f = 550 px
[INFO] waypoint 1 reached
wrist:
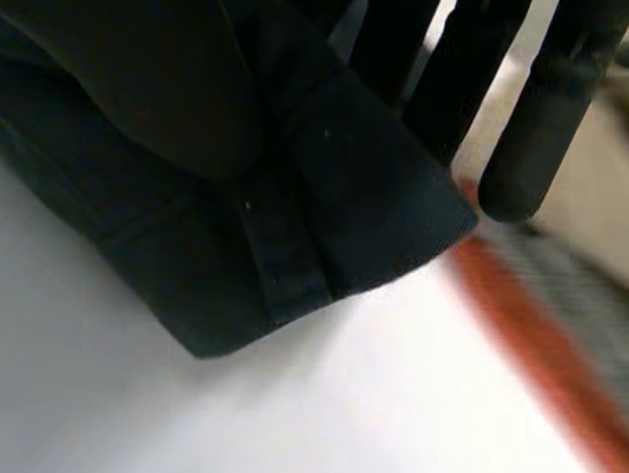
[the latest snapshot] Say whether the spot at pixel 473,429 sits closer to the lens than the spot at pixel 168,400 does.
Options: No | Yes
No
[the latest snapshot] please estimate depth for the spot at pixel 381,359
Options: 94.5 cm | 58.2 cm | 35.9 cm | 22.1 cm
22.1 cm
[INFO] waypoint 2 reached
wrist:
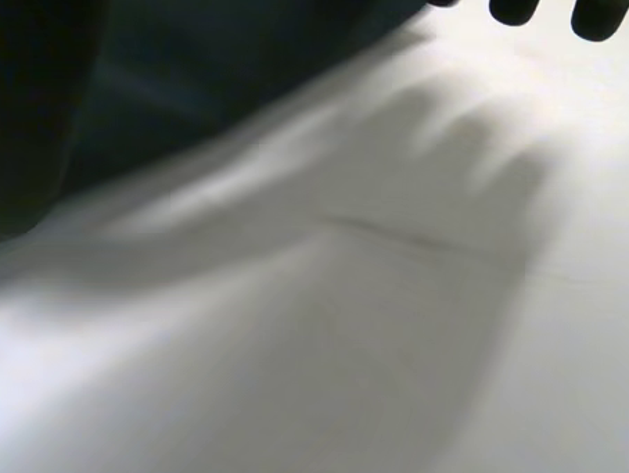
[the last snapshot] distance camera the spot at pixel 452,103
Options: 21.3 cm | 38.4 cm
21.3 cm
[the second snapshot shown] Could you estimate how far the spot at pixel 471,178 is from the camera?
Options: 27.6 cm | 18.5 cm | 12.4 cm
18.5 cm
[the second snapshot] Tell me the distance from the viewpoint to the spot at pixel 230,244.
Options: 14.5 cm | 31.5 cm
14.5 cm
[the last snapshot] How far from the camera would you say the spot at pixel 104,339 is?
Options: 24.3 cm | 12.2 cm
12.2 cm
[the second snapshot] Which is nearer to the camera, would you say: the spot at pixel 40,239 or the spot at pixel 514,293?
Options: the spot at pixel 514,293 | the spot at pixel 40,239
the spot at pixel 40,239
